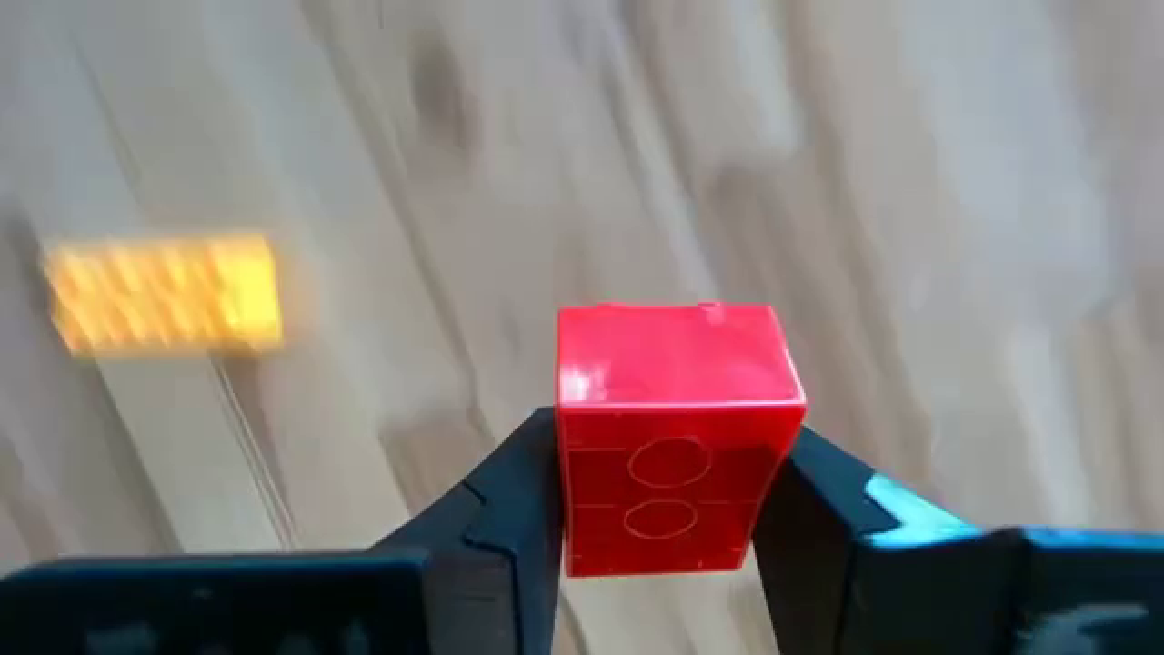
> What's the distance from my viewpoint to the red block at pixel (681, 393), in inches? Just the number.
2.9
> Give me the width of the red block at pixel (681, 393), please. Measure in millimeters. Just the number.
31
